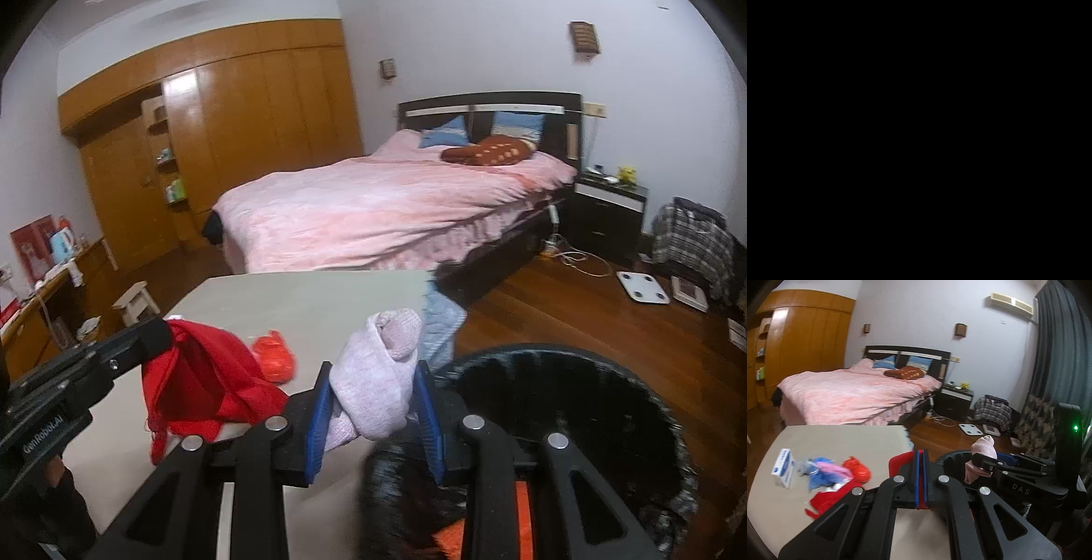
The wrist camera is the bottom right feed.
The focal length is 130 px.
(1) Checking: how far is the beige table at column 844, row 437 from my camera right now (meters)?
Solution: 0.43
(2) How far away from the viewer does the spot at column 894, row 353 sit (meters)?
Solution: 2.36
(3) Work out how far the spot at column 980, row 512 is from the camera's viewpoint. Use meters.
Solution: 0.06
